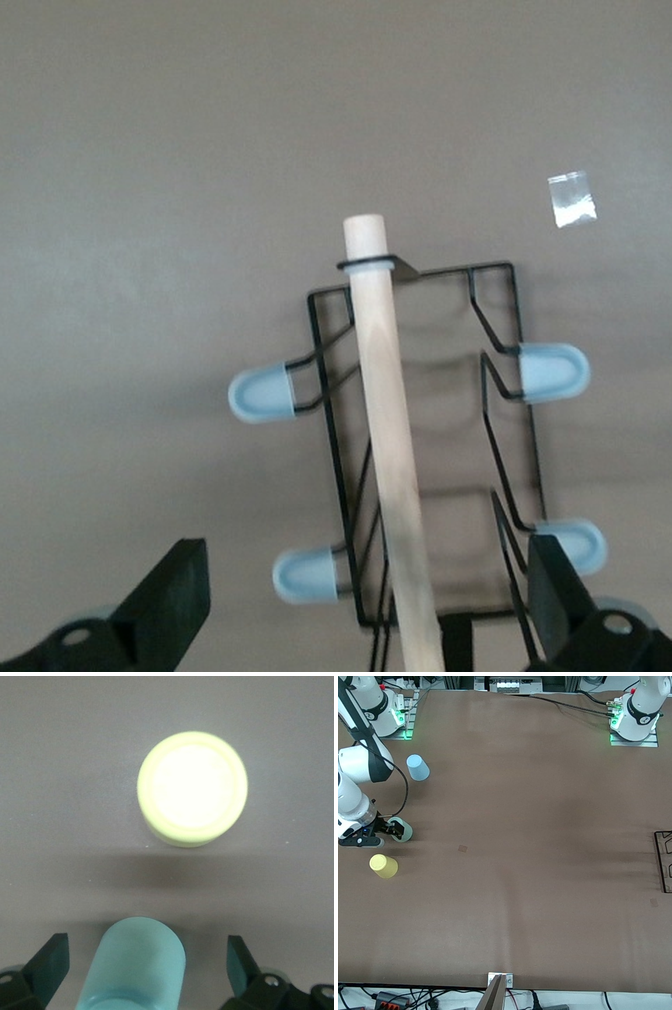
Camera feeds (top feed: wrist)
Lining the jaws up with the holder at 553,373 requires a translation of 6.4 cm to the right and 4.8 cm up.
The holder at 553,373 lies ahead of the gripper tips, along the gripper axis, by 3.7 cm.
